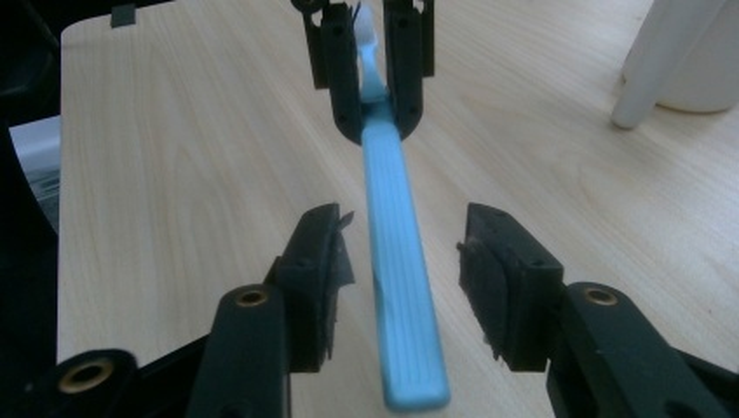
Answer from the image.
The real-world distance between the spot at (213, 277) and the spot at (523, 218) is approximately 145 mm.
Relative to the camera, the spot at (213, 277) sits at a depth of 164 mm.
The distance between the lens and the spot at (534, 199) is 189 mm.
In this image, the depth of the spot at (488, 49) is roughly 287 mm.
In camera coordinates, the spot at (513, 229) has a depth of 81 mm.
From where the picture was taken, the spot at (328, 234) is about 80 mm away.
